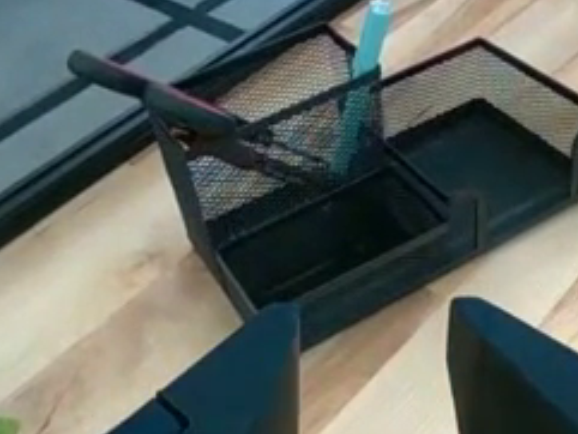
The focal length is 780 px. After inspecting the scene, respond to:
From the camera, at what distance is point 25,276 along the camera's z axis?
0.438 m

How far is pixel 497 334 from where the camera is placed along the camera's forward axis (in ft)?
0.297

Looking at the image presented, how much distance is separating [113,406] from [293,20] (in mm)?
320

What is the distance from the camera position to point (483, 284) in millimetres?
391

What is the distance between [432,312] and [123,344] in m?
0.155

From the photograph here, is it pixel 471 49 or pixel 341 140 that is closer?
pixel 341 140

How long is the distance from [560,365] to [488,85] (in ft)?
1.357

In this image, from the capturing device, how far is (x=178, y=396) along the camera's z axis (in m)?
0.075

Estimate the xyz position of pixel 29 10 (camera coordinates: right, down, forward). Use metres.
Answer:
(-0.839, -0.670, 2.520)

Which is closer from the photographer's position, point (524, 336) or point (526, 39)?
point (524, 336)

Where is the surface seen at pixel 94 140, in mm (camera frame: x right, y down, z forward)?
(-123, -49, 494)

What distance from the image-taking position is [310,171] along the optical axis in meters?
0.389

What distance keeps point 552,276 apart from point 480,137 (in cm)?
11.3

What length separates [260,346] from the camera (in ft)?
0.289

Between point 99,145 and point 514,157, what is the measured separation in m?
0.254

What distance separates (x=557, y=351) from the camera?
0.279 feet

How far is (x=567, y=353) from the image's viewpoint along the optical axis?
84 mm

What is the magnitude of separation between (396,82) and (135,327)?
20.1 centimetres

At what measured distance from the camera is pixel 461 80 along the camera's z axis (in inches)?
18.51

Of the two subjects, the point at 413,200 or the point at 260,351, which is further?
the point at 413,200

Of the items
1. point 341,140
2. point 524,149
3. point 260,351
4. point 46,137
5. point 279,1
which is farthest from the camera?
point 279,1

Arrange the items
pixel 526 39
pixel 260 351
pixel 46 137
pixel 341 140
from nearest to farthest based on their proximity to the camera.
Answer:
pixel 260 351, pixel 341 140, pixel 526 39, pixel 46 137

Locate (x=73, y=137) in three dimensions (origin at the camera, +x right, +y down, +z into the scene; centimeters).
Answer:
(-54.5, -20.1, 197.6)
